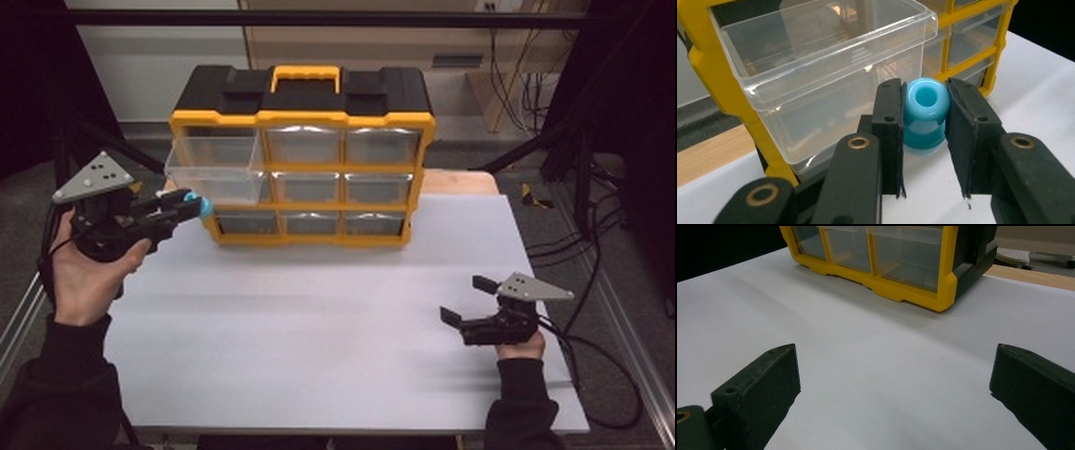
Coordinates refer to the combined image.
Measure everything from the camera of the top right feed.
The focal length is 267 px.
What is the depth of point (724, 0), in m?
0.17
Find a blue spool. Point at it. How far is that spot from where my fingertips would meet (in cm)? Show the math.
Where the fingertips would meet: pixel (919, 103), depth ≈ 11.4 cm
Blue spool: pixel (926, 115), depth ≈ 9.5 cm
Forward = object depth - fingertip depth = 9.5 - 11.4 = -1.9 cm
Right of the fingertips ≈ 0.1 cm
Down from the fingertips ≈ 0.3 cm
Total distance = √(forward² + right² + down²) = √((-1.9)² + 0.1² + 0.3²) = 1.9 cm
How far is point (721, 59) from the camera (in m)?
0.19
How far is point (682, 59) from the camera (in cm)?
119.3
